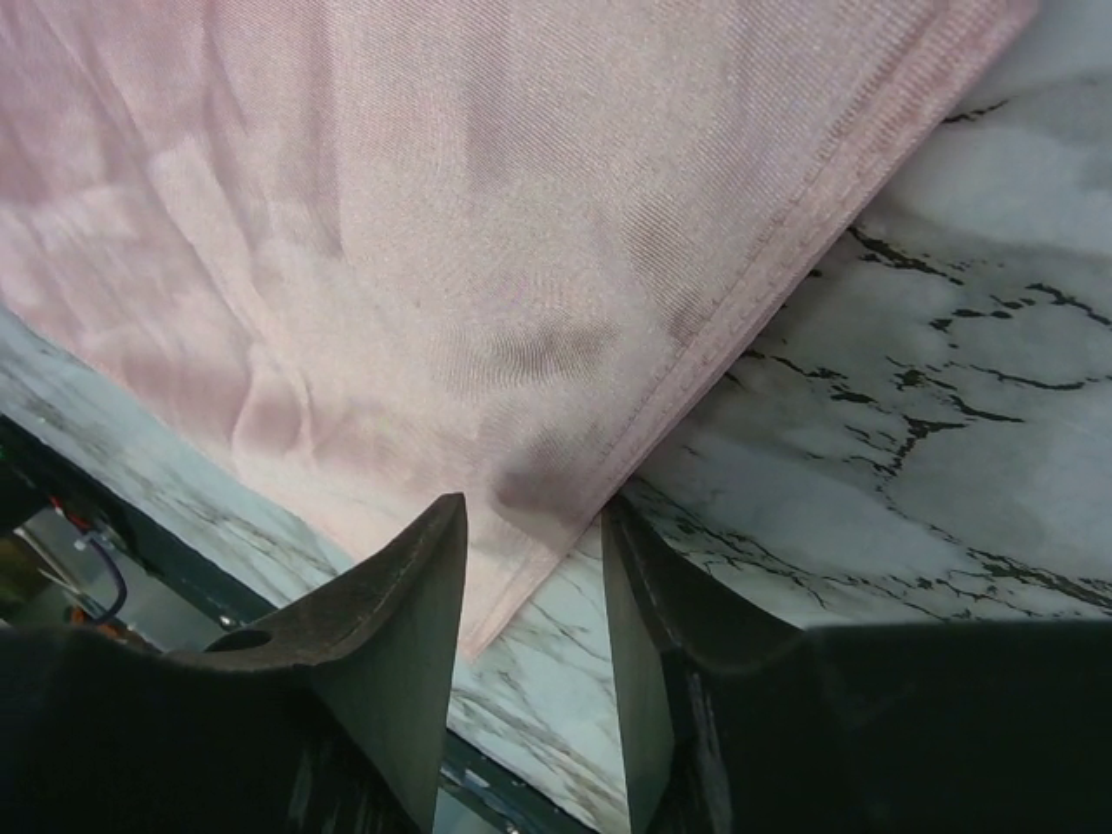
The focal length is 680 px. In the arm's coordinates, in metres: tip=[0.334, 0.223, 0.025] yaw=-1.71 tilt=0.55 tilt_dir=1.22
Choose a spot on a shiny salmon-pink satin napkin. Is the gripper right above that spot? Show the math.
Shiny salmon-pink satin napkin: at (403, 252)
Going straight down, the gripper lands at: (547, 492)
Offset right in the image ~ -0.032 m
Offset up in the image ~ 0.050 m
Image right, in the arm's axes = (cos(yaw), sin(yaw)) = (cos(-1.71), sin(-1.71)) = (-0.139, -0.990)
Image up, in the arm's axes = (-sin(yaw), cos(yaw)) = (0.990, -0.139)
Move = offset right * image right + offset up * image up = -0.032 * (-0.139, -0.990) + 0.050 * (0.990, -0.139) = (0.054, 0.025) m
Target = tip + move = (0.334, 0.223) + (0.054, 0.025) = (0.388, 0.248) m
Distance to move = sqrt(0.054**2 + 0.025**2) = 0.060 m
Lined up (within 0.02 m)? 0.060 >= 0.02, so no
